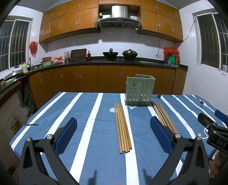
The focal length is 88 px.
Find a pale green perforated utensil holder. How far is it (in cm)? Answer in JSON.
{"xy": [139, 91], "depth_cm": 39.7}
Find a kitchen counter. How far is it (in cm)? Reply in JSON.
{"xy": [114, 62], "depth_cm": 144.2}
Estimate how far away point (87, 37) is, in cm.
175.4
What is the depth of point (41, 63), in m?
1.62
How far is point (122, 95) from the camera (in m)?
0.52
